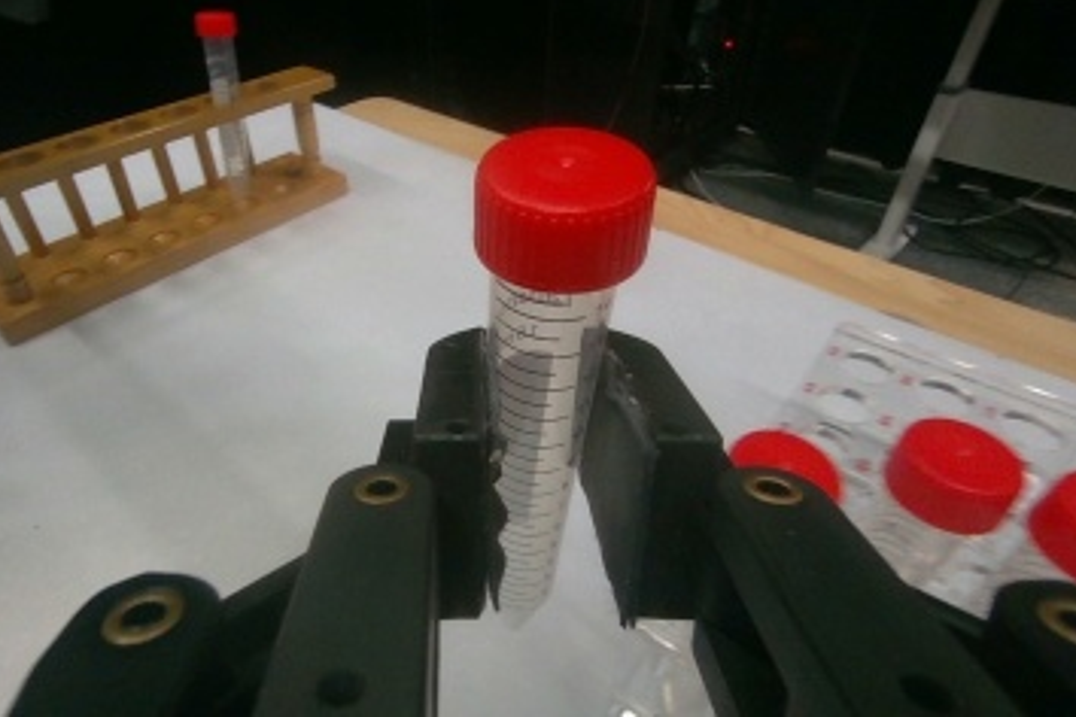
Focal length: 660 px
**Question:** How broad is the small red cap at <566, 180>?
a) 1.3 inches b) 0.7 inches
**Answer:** b)

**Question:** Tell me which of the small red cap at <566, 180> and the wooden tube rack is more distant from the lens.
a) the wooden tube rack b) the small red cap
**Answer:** a)

